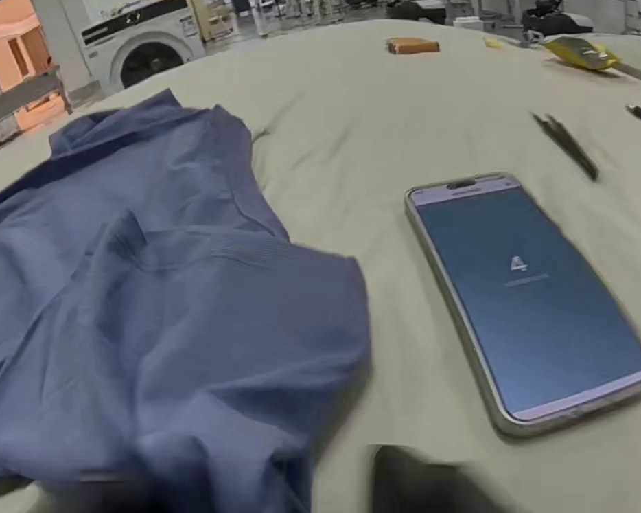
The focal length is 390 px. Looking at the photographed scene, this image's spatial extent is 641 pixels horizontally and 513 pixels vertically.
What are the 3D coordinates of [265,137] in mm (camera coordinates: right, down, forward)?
(-51, -116, 365)

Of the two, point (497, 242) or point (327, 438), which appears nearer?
point (327, 438)

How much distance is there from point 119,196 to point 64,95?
85.44 inches

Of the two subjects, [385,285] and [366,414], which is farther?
[385,285]

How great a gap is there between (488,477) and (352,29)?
1049 mm

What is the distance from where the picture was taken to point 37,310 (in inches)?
8.43

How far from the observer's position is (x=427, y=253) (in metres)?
0.196

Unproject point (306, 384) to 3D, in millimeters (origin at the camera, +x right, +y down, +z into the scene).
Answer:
(-4, 37, 110)

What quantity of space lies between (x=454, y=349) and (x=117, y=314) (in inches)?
6.13

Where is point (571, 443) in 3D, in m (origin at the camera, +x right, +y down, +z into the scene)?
(0.090, 0.063, 0.109)

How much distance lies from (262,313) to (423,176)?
6.31 inches

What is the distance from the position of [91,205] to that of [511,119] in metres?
0.386

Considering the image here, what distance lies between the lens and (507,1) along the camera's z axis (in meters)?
4.425

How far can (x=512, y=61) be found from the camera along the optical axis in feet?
1.629

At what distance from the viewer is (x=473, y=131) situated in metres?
0.308

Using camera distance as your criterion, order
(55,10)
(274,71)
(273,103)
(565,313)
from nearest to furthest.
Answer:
1. (565,313)
2. (273,103)
3. (274,71)
4. (55,10)

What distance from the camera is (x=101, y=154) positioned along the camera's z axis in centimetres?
40.2

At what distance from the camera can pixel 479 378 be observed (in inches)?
5.35

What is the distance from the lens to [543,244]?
0.178 metres

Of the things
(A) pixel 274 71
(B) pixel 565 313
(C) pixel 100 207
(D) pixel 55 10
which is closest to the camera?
(B) pixel 565 313

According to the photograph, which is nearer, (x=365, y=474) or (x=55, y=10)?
(x=365, y=474)

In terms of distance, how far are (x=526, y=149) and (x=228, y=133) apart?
25.3cm

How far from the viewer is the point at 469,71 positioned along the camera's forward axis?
0.463m
